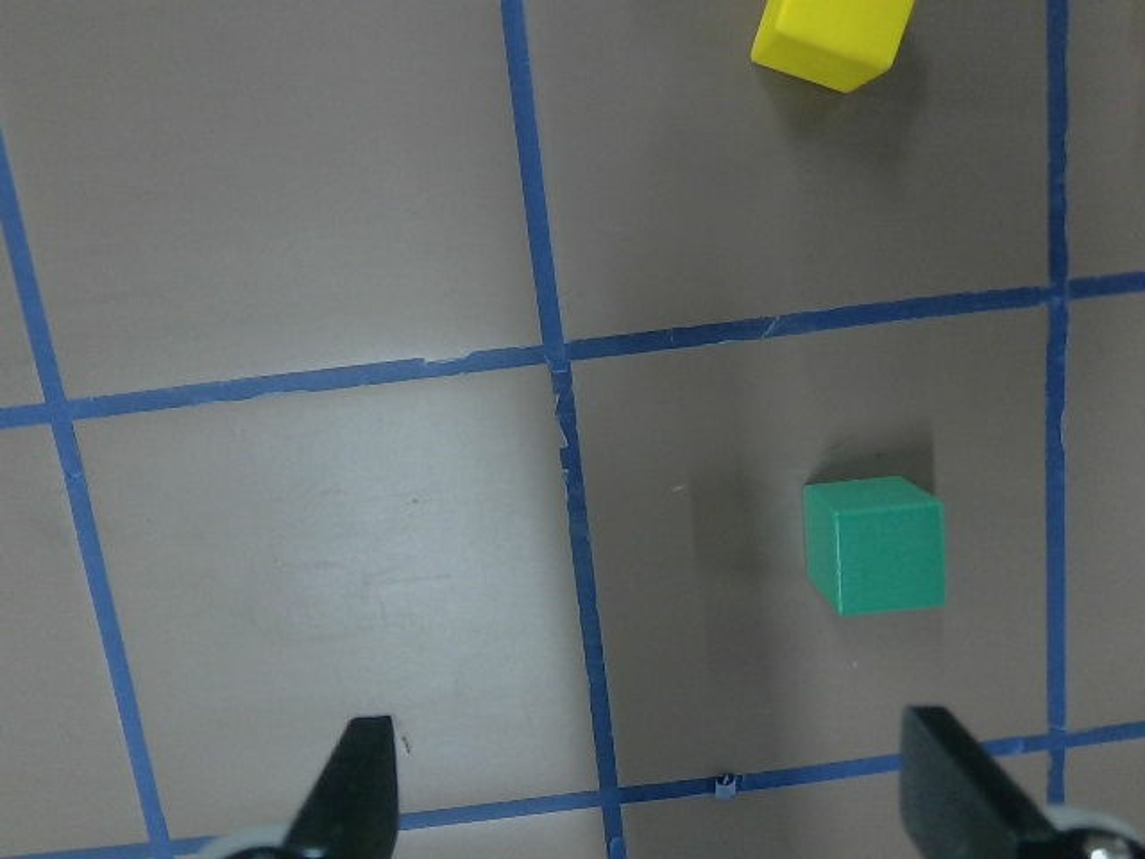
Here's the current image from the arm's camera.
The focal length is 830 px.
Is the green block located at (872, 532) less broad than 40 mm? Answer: No.
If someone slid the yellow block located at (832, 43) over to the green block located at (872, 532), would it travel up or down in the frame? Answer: Down.
